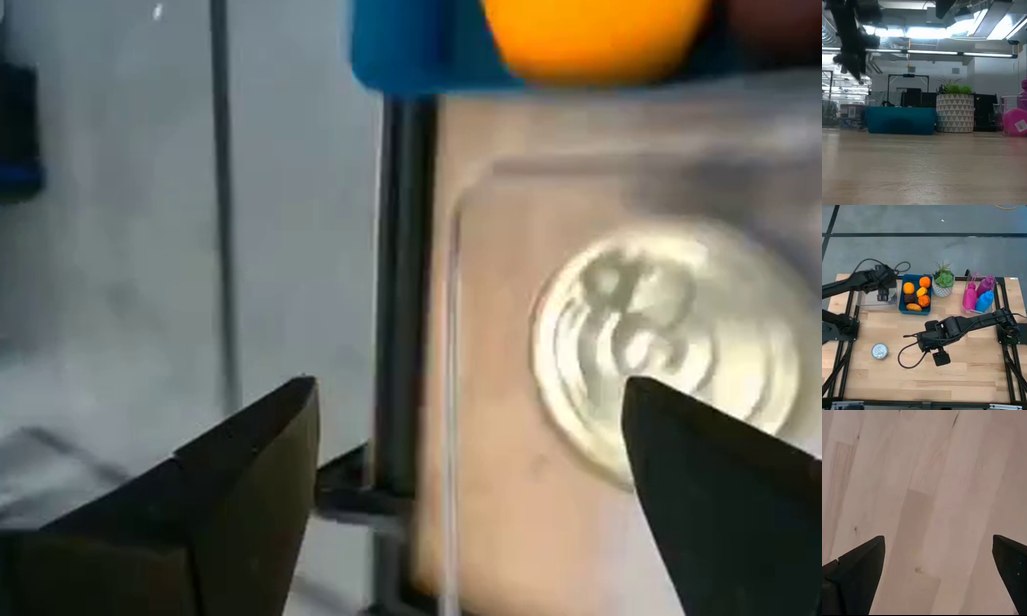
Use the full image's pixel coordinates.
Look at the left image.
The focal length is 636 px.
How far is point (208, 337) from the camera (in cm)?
172.1
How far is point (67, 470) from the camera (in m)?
2.316
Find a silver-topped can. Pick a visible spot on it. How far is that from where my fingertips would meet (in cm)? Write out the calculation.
Where the fingertips would meet: pixel (464, 404), depth ~ 11.0 cm
Silver-topped can: pixel (673, 347), depth ~ 23.4 cm
Forward = object depth - fingertip depth = 23.4 - 11.0 = 12.4 cm
Right of the fingertips ~ 8.9 cm
Down from the fingertips ~ 0.1 cm
Total distance = sqrt(forward**2 + right**2 + down**2) = sqrt(12.4**2 + 8.9**2 + 0.1**2) = 15.3 cm
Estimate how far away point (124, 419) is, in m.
2.057
